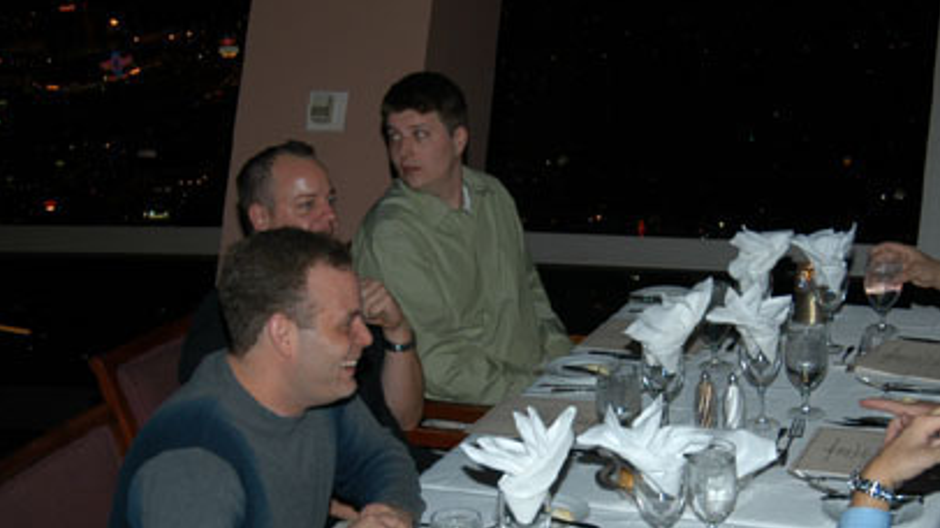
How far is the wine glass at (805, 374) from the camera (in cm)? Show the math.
Edge pixels: (805, 323), (805, 415)
Actual size: about 17.4 cm
Apparent size = 415 - 323 = 92 px
Focal length: about 1570 px
Distance = focal length * actual size / apparent size = 1570 * 17.4 / 92 = 296.9 cm
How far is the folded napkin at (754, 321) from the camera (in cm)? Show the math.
Edge pixels: (707, 314), (781, 333)
Actual size: about 14.0 cm
Apparent size = sqrt((781 - 707)^2 + (333 - 314)^2) = 76 px
Distance = focal length * actual size / apparent size = 1570 * 14.0 / 76 = 289.2 cm
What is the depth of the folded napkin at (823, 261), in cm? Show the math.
Edge pixels: (831, 228), (831, 293)
Actual size: about 13.4 cm
Apparent size = 293 - 228 = 65 px
Distance = focal length * actual size / apparent size = 1570 * 13.4 / 65 = 323.7 cm
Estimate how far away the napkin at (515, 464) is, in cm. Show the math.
Edge pixels: (490, 470), (573, 405)
Actual size: about 15.5 cm
Apparent size = sqrt((573 - 490)^2 + (470 - 405)^2) = 105 px
Distance = focal length * actual size / apparent size = 1570 * 15.5 / 105 = 231.8 cm
